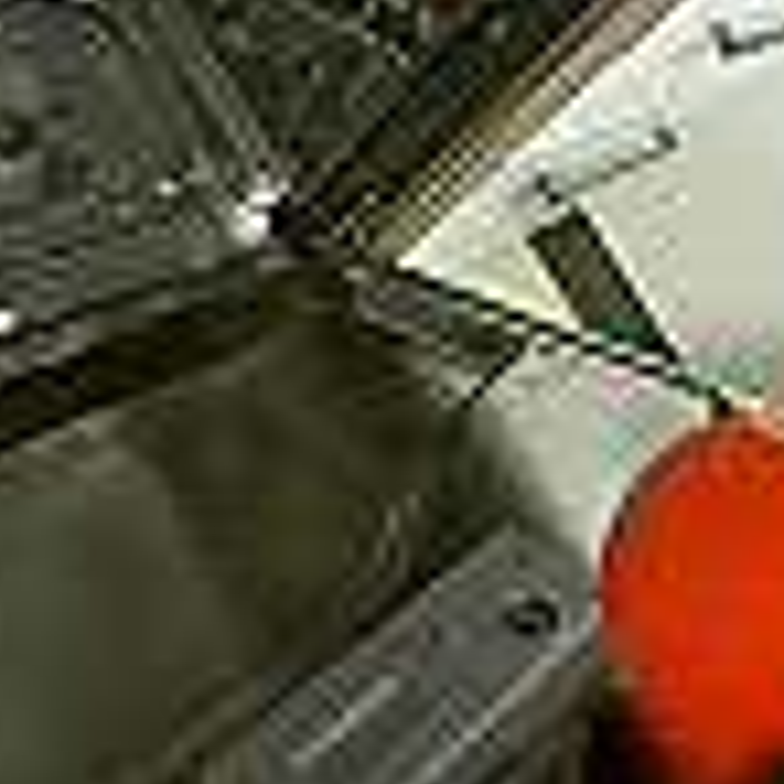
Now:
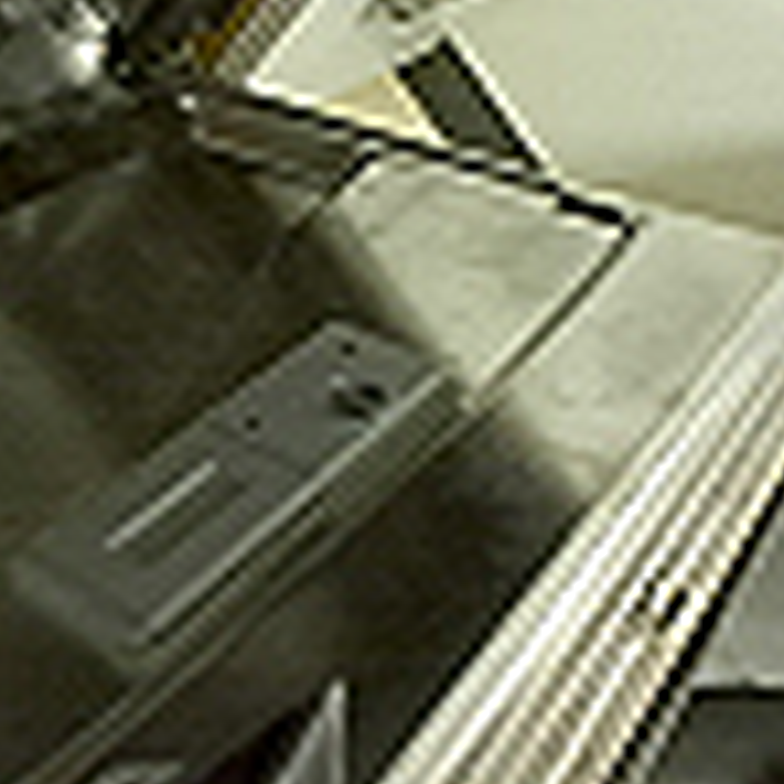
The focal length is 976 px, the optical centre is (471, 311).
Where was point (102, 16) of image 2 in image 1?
[275, 188]
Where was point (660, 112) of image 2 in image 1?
out of view
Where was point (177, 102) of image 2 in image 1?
[344, 274]
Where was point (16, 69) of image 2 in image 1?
[195, 235]
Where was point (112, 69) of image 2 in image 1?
[277, 238]
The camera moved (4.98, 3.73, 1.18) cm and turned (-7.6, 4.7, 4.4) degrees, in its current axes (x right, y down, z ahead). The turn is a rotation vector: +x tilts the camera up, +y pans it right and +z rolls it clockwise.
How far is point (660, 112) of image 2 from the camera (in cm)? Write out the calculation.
Same point in image 1: out of view, so can't triangulate
Depth by eye ≈ 113.3 cm
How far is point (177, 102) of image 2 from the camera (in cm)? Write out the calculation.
Same point in image 1: (344, 274)
Lens distortion: small
Without the rotation = (344, 274) rotated by (7.6, -4.7, -4.4) degrees = (252, 155)
Disparity in x = 252 - 177 = 75 px
Pixels from centre = 252 - 471 = -219 px
Depth = (focal length · move right - pixels from centre · move ahead) / disparity = (976 · 4.98 - (-219) · 1.18) / 75 = (4860.48 - (-258.42)) / 75 = 5118.9 / 75 = 68.3 cm
